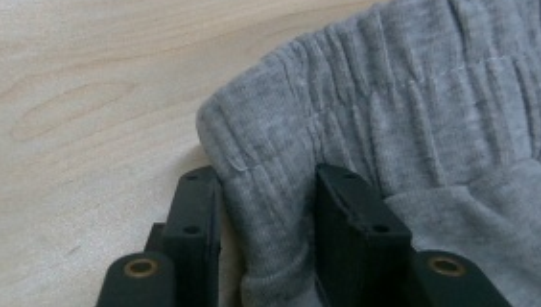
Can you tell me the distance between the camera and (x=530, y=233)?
0.357ft

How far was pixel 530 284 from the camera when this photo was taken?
0.11 m

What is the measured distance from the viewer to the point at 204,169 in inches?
4.01

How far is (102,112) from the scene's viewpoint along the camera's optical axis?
11.9cm

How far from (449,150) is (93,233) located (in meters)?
0.10

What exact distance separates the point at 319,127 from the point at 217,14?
0.06 m

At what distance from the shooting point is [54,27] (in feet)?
0.40

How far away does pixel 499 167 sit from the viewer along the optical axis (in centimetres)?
11.7

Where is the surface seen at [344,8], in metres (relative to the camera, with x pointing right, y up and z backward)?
(0.027, 0.054, -0.161)

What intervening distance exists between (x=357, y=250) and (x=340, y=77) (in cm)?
5.1

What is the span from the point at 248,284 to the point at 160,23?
0.09 m

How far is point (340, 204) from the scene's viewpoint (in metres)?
0.08

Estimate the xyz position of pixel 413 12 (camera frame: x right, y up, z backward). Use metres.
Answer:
(0.035, 0.035, -0.108)

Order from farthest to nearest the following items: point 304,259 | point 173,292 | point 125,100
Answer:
1. point 125,100
2. point 304,259
3. point 173,292

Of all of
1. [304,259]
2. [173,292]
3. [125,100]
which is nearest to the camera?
[173,292]

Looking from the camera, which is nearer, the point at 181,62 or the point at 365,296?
the point at 365,296

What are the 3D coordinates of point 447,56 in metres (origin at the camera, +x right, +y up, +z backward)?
(0.051, 0.028, -0.127)

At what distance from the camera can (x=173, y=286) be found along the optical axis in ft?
0.20

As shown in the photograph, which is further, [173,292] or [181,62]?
[181,62]

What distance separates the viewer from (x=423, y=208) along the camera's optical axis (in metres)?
0.11

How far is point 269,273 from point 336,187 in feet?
0.08

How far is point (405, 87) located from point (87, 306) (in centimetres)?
10.7

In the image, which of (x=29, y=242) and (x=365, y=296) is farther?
(x=29, y=242)
